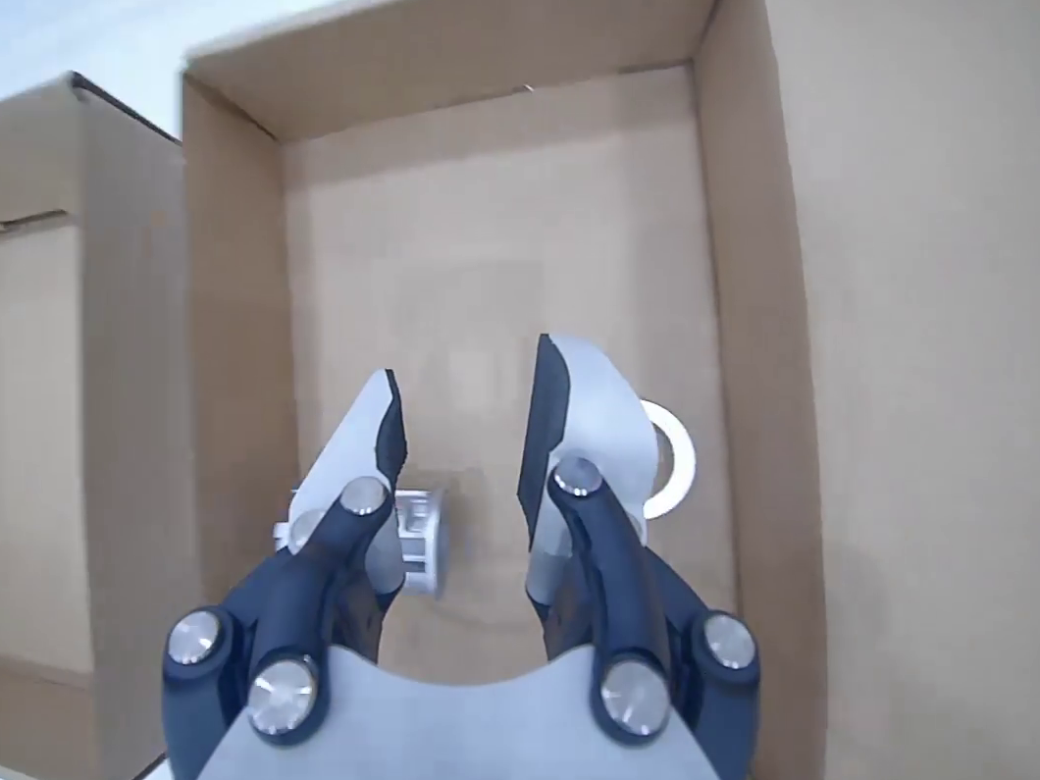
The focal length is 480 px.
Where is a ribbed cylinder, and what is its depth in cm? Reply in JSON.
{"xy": [421, 541], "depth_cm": 18.3}
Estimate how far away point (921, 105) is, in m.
0.12
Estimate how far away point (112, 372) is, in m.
0.20
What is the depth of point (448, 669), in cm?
21.6
